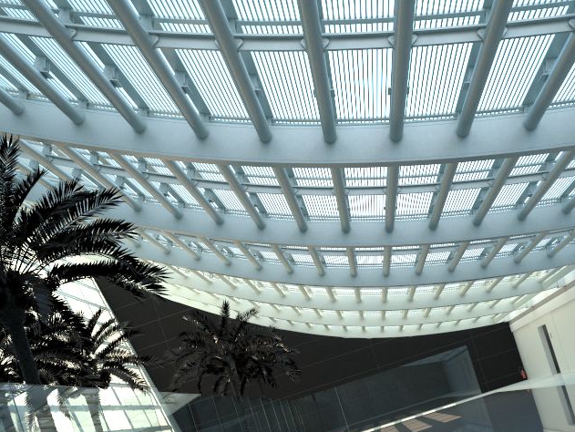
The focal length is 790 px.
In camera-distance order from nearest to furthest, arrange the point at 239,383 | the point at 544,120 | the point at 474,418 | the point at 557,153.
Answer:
the point at 544,120 < the point at 557,153 < the point at 474,418 < the point at 239,383

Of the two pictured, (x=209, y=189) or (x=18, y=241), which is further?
(x=209, y=189)

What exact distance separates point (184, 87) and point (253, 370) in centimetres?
2881

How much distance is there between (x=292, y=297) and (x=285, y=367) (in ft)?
31.1

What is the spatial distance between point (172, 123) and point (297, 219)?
16.7 ft

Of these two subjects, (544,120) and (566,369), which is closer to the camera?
(544,120)

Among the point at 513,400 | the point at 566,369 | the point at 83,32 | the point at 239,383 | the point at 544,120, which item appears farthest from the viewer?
the point at 239,383

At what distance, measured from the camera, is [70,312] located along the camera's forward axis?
14.6 meters

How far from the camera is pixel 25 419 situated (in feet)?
29.8

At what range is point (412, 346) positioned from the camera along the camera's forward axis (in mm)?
41689

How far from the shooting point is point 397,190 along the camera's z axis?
15177mm

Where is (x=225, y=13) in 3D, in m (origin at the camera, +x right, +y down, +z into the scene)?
(-0.67, -2.13, 9.47)

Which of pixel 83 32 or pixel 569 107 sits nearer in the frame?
pixel 83 32

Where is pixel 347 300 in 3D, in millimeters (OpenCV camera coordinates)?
(2252, 3095, 29928)

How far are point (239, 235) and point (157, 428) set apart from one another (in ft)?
18.2

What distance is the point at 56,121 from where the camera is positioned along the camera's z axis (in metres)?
12.8

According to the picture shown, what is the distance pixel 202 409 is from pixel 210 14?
11773 millimetres

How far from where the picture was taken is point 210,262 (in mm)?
24569

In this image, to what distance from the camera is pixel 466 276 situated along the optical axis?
23624 mm

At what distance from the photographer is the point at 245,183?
50.8ft

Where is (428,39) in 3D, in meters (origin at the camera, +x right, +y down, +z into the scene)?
(1.53, -1.85, 9.30)

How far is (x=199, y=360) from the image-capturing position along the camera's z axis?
1172 inches

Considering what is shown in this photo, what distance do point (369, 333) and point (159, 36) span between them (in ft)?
109
